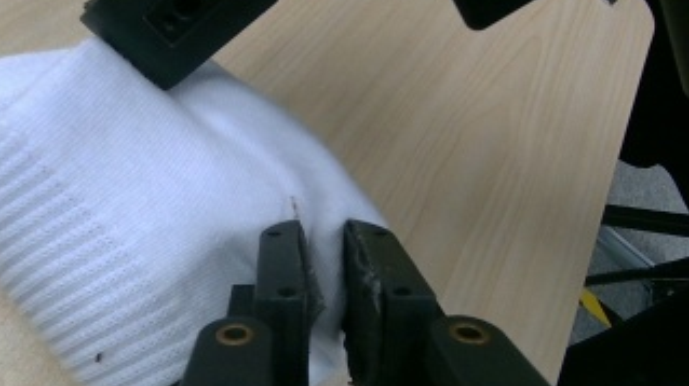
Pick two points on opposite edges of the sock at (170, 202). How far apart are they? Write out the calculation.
Real span ≈ 6.9 cm
Edges: (29, 315), (284, 112)
Span in pixels = √((284 − 29)² + (315 − 112)²) = 326 px
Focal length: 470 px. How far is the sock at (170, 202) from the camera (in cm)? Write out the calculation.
Distance = focal length × real span ÷ span in pixels = 470 × 6.9 ÷ 326 = 9.9 cm
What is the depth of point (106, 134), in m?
0.097
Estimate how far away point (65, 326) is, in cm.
9.6
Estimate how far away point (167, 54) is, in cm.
9.9
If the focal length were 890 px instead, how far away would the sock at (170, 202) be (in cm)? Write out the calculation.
Distance = focal length × real span ÷ span in pixels = 890 × 6.9 ÷ 326 = 18.8 cm
